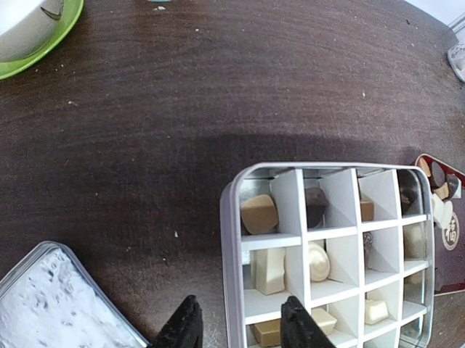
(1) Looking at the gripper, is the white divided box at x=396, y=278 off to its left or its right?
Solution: right
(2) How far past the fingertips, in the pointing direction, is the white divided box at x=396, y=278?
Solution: 0.050 metres
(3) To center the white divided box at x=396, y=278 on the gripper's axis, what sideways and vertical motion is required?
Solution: right: 0.126 metres, then down: 0.051 metres
